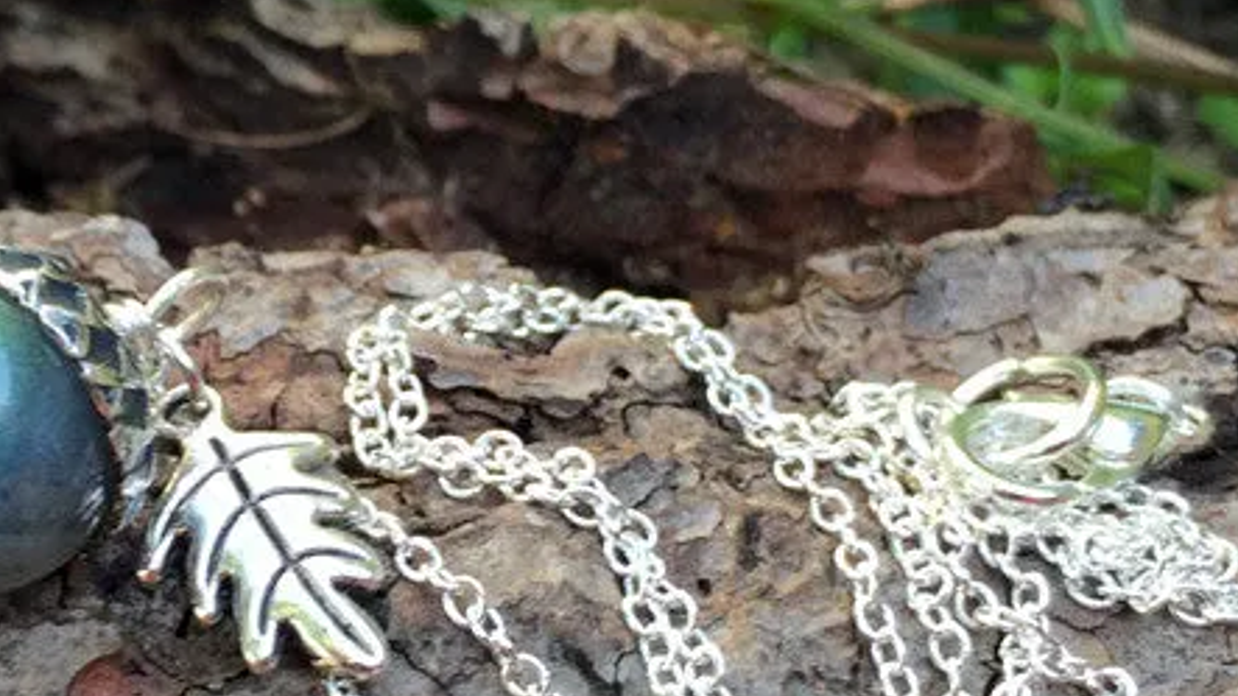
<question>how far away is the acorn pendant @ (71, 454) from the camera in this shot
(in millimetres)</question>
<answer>111 millimetres</answer>
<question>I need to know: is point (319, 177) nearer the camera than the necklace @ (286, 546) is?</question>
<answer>no</answer>
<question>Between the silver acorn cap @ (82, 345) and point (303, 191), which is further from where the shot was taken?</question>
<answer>point (303, 191)</answer>
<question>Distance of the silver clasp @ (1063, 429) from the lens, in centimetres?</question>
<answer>11.9 centimetres</answer>
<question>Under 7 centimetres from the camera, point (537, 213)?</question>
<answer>no</answer>
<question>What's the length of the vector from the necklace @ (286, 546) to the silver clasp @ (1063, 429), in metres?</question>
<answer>0.031 metres</answer>
